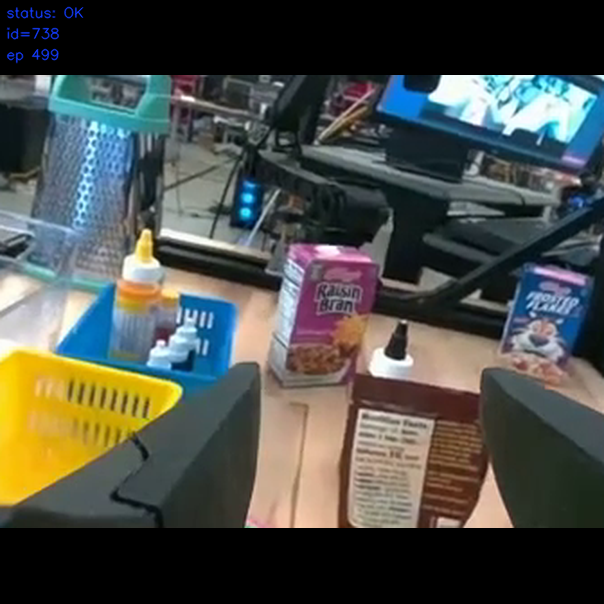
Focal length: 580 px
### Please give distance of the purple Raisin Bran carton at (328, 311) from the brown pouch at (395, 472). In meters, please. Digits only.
0.248

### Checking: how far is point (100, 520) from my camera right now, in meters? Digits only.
0.049

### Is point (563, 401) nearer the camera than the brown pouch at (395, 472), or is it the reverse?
point (563, 401)

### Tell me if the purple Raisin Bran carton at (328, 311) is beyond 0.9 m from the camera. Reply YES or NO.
NO

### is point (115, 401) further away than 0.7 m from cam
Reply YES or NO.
NO

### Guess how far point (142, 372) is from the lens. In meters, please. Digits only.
0.388

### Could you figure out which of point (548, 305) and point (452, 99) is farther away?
point (452, 99)

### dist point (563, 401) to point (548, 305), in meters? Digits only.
0.676

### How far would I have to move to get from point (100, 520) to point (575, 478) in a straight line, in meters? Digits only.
0.058

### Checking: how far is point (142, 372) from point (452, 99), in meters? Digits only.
0.635

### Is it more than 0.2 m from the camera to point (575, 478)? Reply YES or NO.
NO

